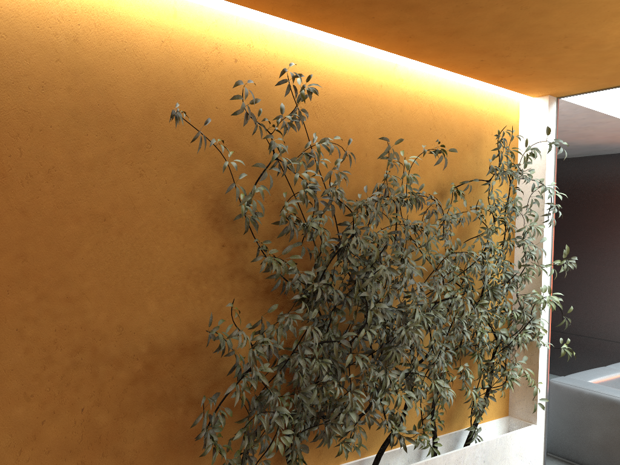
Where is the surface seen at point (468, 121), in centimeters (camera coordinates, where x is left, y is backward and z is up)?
(-120, -405, 84)

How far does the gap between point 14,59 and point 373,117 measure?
205 centimetres

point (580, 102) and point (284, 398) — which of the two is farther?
point (580, 102)

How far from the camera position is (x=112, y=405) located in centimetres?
254

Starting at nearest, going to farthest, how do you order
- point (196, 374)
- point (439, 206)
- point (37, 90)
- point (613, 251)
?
point (37, 90), point (196, 374), point (439, 206), point (613, 251)

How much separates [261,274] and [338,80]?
129cm

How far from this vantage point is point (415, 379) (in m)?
3.20

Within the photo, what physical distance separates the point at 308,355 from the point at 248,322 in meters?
0.48

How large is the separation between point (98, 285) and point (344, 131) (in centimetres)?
170

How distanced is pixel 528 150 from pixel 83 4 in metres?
3.05

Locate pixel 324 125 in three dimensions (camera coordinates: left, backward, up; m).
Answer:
(-0.09, -3.24, 0.65)

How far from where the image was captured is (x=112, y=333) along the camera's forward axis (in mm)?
2530

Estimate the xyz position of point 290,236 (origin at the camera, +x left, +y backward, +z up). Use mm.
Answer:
(99, -2775, -20)

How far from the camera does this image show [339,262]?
121 inches

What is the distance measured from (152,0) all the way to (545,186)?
9.80 ft

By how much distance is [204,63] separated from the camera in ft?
9.11

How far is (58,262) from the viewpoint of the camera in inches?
93.9

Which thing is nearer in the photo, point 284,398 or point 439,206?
point 284,398

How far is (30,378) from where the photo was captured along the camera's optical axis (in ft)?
7.64

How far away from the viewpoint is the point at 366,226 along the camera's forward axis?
136 inches

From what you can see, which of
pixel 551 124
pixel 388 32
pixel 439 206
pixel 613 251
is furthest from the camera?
pixel 613 251

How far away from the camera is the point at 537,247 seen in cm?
393

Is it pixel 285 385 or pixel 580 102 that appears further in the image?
pixel 580 102
